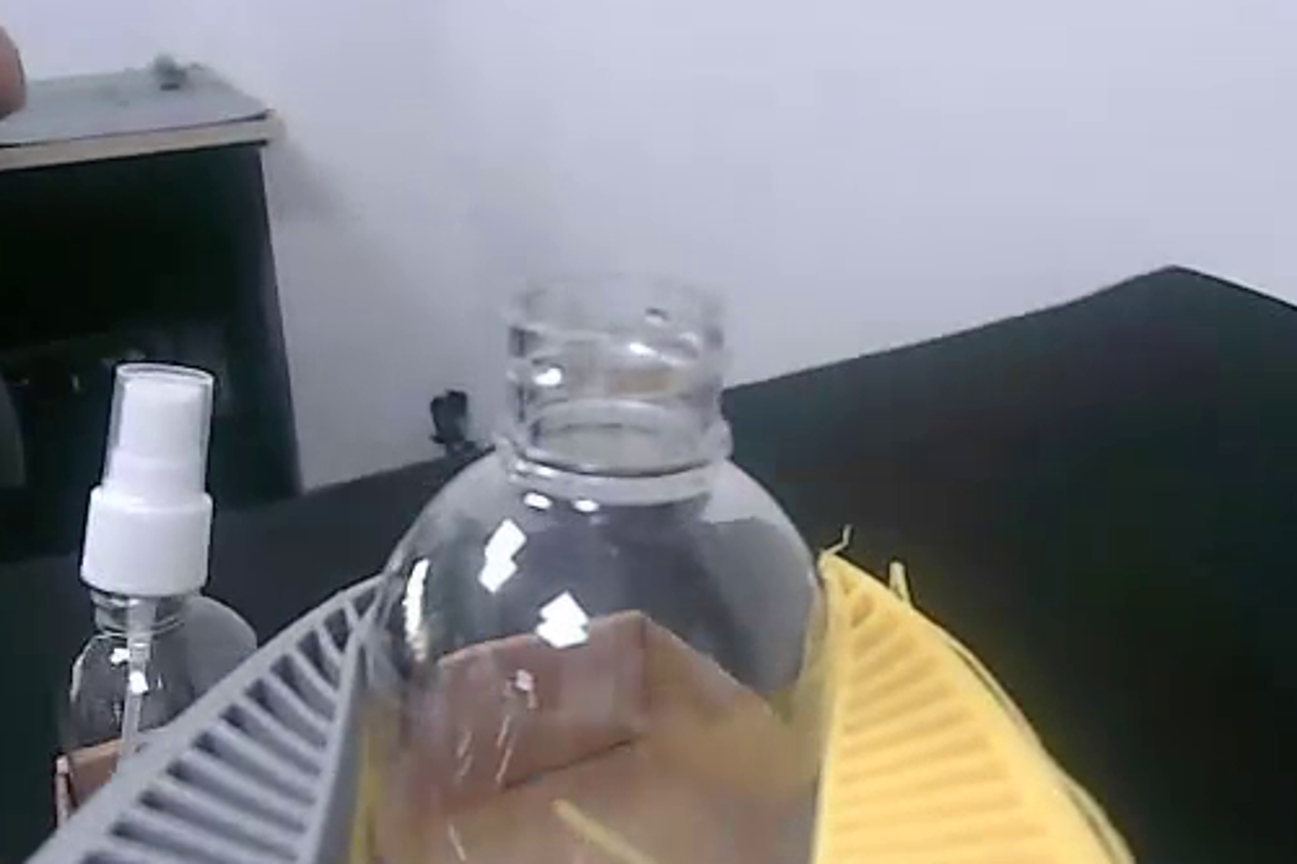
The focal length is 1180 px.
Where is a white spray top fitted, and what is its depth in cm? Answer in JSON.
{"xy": [151, 504], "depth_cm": 23.0}
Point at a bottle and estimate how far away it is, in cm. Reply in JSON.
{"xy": [595, 657], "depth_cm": 10.2}
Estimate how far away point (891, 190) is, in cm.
96.6
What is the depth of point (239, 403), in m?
1.85
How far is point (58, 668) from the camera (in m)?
0.41
